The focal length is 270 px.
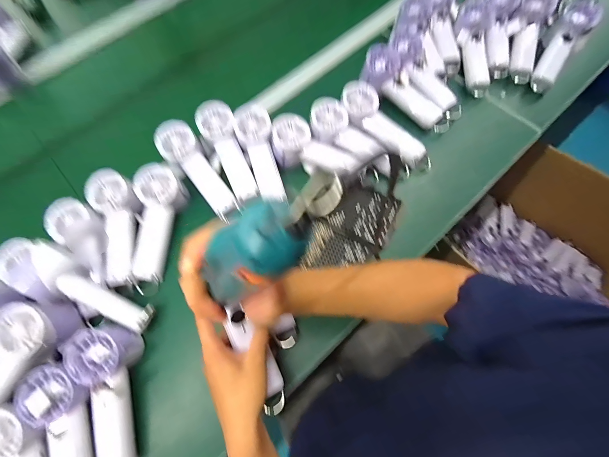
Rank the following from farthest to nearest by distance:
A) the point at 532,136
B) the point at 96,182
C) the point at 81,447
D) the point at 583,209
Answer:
the point at 583,209, the point at 532,136, the point at 96,182, the point at 81,447

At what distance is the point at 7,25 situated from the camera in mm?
627

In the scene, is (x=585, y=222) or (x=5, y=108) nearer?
(x=5, y=108)

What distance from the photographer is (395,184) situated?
0.48m

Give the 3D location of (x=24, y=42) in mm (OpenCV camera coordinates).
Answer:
(-676, -449, 655)

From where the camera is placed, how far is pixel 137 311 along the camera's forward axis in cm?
38.6

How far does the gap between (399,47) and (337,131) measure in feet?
0.75

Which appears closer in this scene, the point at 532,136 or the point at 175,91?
the point at 532,136

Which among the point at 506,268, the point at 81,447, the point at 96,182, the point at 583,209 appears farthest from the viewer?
the point at 506,268

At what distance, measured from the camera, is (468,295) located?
1.027ft

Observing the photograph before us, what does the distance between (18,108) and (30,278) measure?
55.3cm

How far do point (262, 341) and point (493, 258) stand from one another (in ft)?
3.44

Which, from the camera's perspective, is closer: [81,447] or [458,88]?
[81,447]

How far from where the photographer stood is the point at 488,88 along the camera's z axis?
0.53m

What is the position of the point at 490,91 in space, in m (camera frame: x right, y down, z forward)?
(0.363, -0.267, 0.529)

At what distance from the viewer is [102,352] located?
1.195 feet

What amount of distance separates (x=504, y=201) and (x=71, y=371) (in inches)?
52.67

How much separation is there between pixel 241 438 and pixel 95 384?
20.8cm

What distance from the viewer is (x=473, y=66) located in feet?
1.76

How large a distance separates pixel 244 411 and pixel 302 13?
1089 millimetres

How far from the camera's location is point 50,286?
1.176 ft

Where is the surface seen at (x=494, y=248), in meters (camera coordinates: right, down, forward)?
(0.725, 0.075, 1.034)

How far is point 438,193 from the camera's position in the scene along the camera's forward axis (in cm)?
47.4
